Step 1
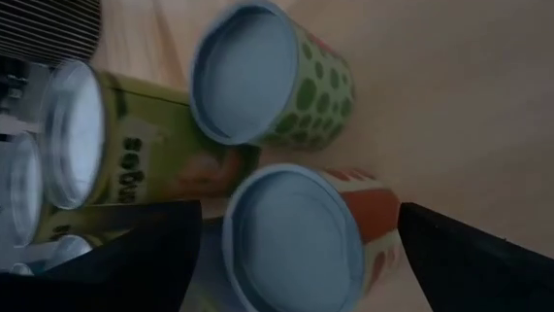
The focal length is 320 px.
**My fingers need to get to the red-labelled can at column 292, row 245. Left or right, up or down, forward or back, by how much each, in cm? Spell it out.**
One centimetre to the left, two centimetres down, one centimetre forward

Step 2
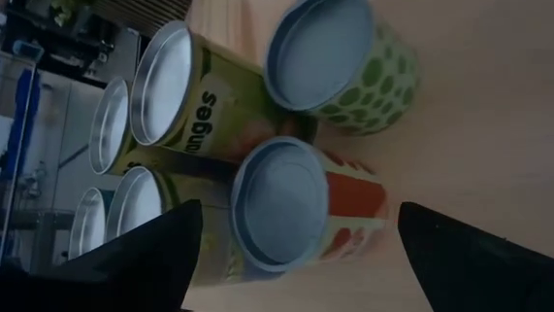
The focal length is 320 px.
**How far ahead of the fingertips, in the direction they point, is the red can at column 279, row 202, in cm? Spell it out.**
Five centimetres

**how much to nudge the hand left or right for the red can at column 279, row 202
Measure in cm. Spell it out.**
One centimetre to the left

